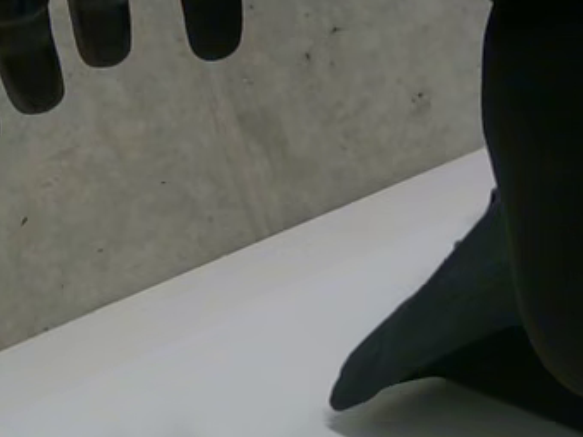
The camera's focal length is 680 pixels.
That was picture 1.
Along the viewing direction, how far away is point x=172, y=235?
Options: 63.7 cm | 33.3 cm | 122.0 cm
63.7 cm
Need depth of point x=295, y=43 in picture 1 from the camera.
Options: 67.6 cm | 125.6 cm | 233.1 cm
67.6 cm
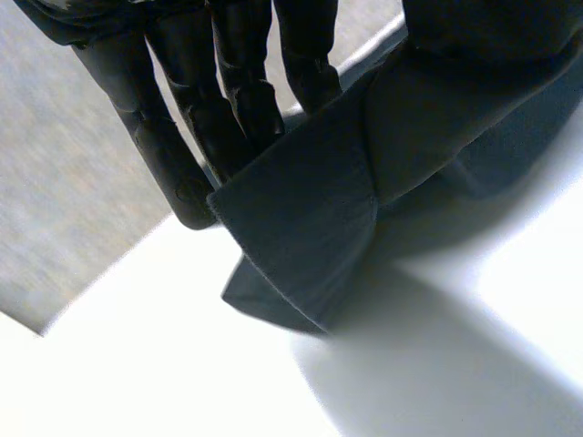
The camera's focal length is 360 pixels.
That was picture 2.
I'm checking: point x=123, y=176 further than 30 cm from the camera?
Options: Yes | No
Yes
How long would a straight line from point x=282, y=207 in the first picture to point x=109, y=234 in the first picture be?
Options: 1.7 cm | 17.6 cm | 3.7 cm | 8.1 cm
17.6 cm
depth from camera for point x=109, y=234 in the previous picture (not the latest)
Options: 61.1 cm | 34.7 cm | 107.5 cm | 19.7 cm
61.1 cm
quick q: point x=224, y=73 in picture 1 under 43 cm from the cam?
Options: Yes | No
No
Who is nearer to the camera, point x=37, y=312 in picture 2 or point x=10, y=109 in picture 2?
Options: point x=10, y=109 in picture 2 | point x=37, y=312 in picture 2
point x=10, y=109 in picture 2
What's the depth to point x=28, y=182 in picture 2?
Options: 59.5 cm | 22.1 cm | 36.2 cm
59.5 cm
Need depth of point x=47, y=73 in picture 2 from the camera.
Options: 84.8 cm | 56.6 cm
56.6 cm
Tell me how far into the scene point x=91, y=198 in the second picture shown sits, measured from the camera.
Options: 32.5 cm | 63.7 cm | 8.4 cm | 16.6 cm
63.7 cm
